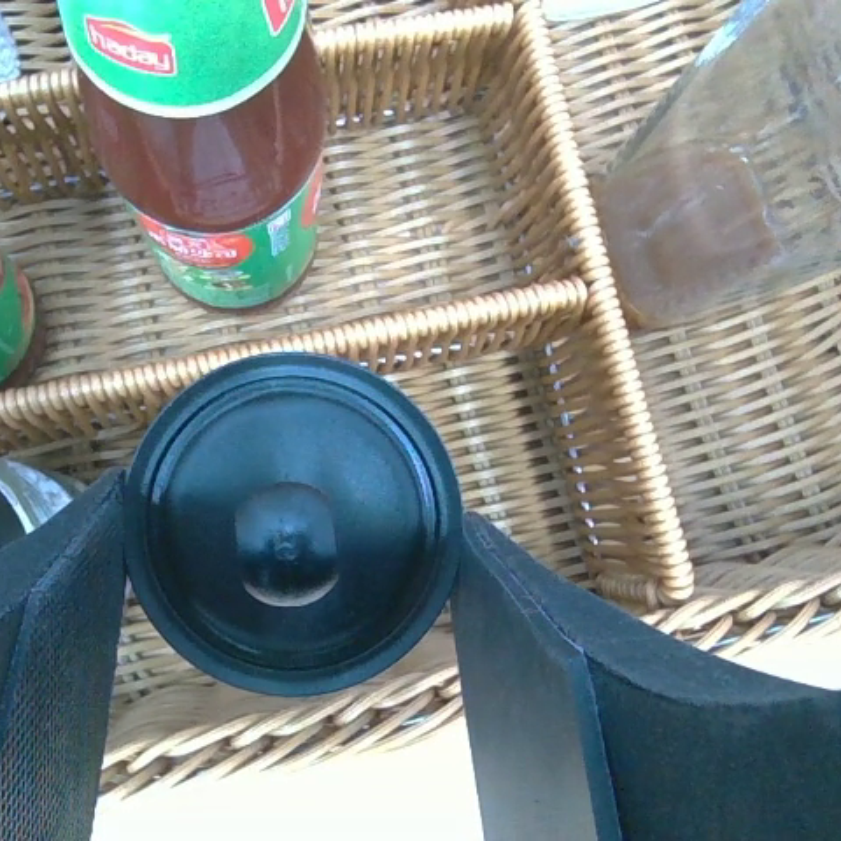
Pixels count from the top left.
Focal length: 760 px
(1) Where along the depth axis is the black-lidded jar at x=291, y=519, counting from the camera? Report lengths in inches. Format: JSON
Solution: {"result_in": 4.4}
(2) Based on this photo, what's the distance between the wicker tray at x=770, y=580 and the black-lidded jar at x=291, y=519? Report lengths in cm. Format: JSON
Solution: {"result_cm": 16.1}
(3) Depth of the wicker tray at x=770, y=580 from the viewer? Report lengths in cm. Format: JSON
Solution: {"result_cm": 20.6}
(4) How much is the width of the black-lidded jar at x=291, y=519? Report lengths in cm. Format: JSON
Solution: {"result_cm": 5.1}
